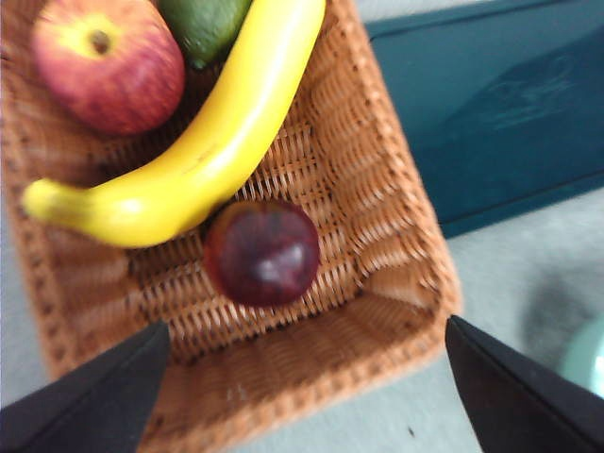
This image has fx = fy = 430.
Find the depth of the green fruit located at [204, 24]. Measure in centimetres. Reply in plain English.
The green fruit located at [204, 24] sits about 23.5 cm away.

I'd like to know the distance between the green fruit located at [204, 24] and the wicker basket located at [395, 198]. Measure in centimetres. Reply in plain English.
I'd say 14.2 cm.

How far does the spot at [347, 44] sit from the spot at [249, 216], in centimetres? Reply in plain English.
Approximately 11.6 cm.

What's the depth to the spot at [66, 405], in centimetres? Reply in plain English.
Approximately 8.0 cm.

Work out how far the wicker basket located at [395, 198] is from the camera's viewpoint. Measure in centimetres. Reply in plain English.
The camera is 23.6 cm from the wicker basket located at [395, 198].

What's the camera-distance offset of the spot at [347, 44] beyond the apple located at [106, 62], in centimetres? Reply in plain English.
Close to 4.2 cm.

Camera-wise, the spot at [501, 264] or the banana located at [204, 141], which is closer? Reply in plain English.
The banana located at [204, 141] is in front.

